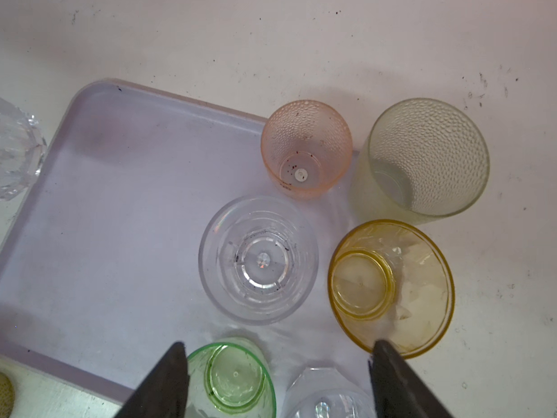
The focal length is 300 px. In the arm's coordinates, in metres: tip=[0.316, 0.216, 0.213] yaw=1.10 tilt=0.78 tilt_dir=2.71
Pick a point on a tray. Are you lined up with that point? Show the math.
Tray: at (92, 294)
Going straight down, the gripper lands at: (278, 312)
Error right in the image ≈ -0.179 m
Error up in the image ≈ 0.015 m
Image right, in the arm's axes = (cos(yaw), sin(yaw)) = (cos(1.10), sin(1.10)) = (0.454, 0.891)
Image up, in the arm's axes = (-sin(yaw), cos(yaw)) = (-0.891, 0.454)
Move = error right · image right + error up · image up = -0.179 · (0.454, 0.891) + 0.015 · (-0.891, 0.454) = (-0.095, -0.153) m
Goal = tip + move = (0.316, 0.216) + (-0.095, -0.153) = (0.221, 0.063) m
Distance to move = √((-0.095)² + (-0.153)²) = 0.180 m
Lined up (within 0.02 m)? 0.180 ≥ 0.02, so no
